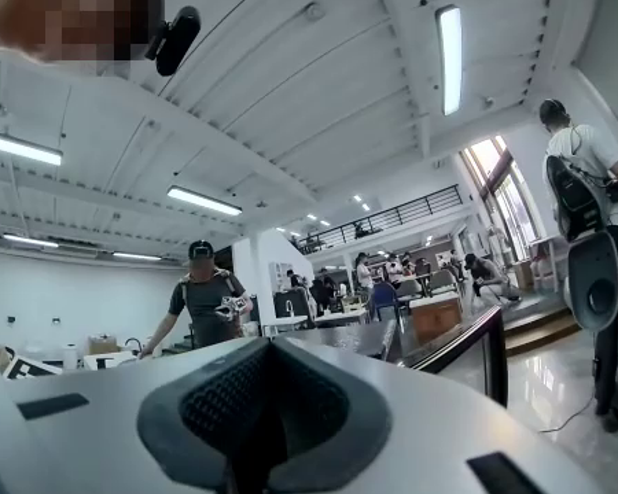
* **distance from camera to point (389, 207) (m):** 4.78
* **point (94, 151) distance from viewpoint (m):** 1.40
* **distance from camera to point (265, 309) (m):** 3.76
* **farther from camera (point (309, 310) vs point (206, 198)):** point (309, 310)
* **camera range to point (355, 187) (m):** 3.27
* **camera-to-point (92, 268) distance (m):** 3.24
